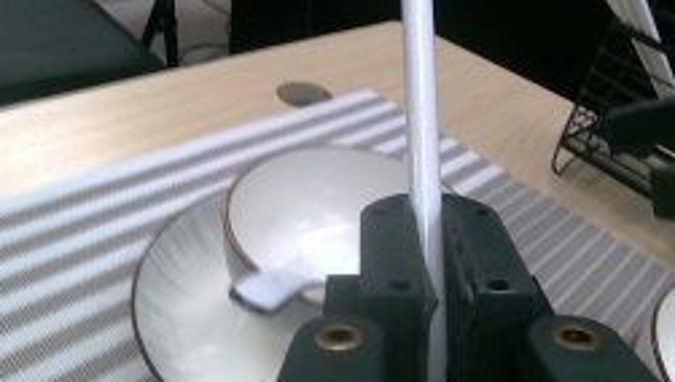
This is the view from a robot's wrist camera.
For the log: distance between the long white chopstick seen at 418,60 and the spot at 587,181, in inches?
16 inches
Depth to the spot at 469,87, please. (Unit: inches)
23 inches
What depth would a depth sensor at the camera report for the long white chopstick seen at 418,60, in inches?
4 inches
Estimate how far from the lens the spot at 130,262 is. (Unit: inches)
12 inches
